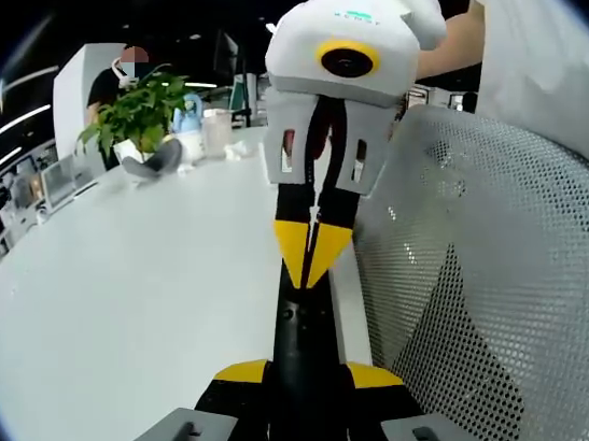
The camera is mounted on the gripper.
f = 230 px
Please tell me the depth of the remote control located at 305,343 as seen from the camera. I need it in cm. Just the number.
11.8
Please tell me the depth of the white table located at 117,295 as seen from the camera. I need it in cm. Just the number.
16.9
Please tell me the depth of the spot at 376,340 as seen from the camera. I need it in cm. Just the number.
16.0
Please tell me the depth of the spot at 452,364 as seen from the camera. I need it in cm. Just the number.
10.2
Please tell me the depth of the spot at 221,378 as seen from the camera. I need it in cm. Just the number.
7.9
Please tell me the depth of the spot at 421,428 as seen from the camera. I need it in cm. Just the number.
3.8
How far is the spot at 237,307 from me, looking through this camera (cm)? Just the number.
16.3
